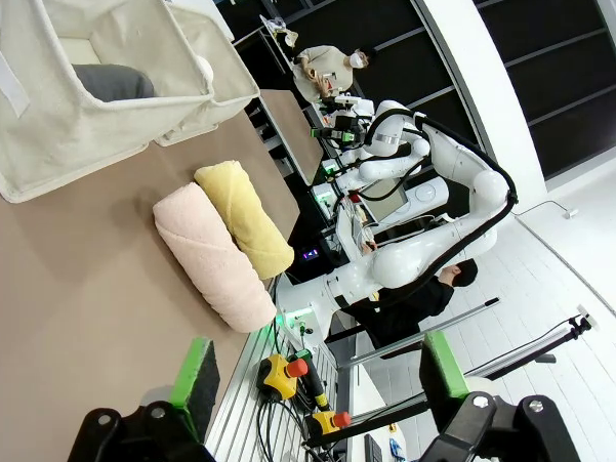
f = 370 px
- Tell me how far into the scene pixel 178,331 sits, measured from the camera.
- 410 mm
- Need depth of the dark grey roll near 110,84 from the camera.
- 354 mm
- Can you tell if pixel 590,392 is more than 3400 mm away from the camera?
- No
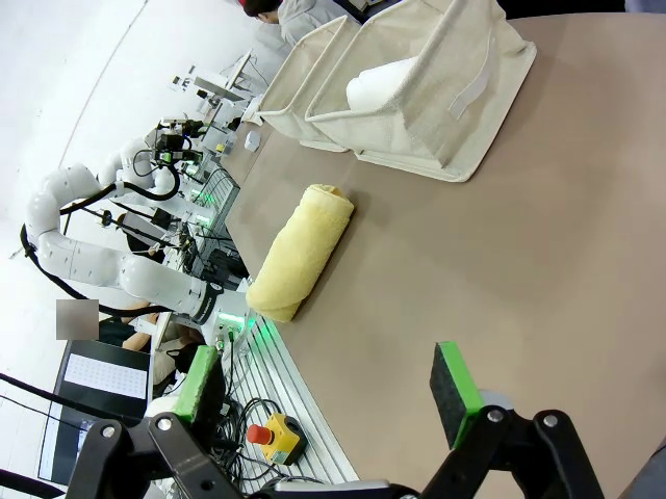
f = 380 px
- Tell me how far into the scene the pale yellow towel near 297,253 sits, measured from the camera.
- 543 mm
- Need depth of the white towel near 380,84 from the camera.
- 481 mm
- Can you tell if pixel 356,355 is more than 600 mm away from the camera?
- No
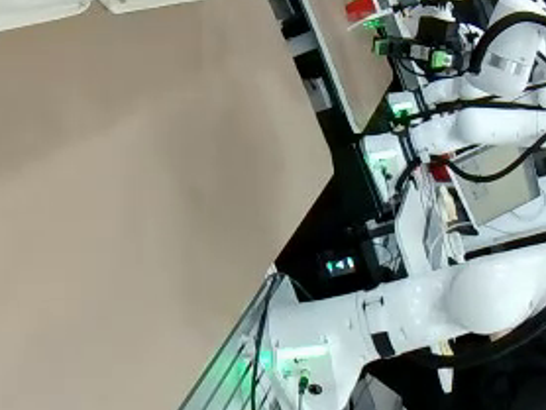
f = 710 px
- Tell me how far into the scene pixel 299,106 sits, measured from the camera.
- 1111 mm
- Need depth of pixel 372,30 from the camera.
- 2809 mm
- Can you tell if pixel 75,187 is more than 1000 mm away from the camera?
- No
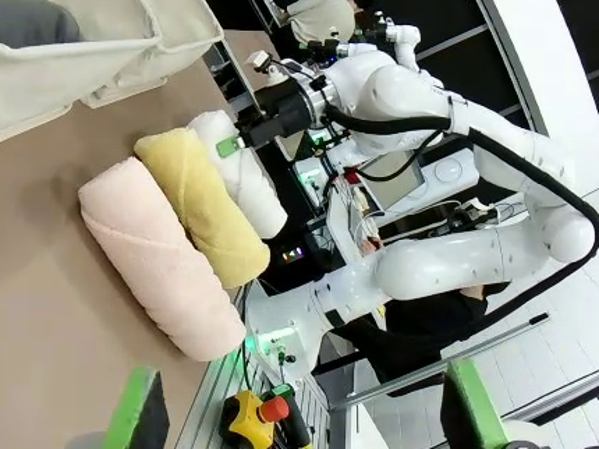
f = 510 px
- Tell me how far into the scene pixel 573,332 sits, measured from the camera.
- 3065 mm
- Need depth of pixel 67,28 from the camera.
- 414 mm
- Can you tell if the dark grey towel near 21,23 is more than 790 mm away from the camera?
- No
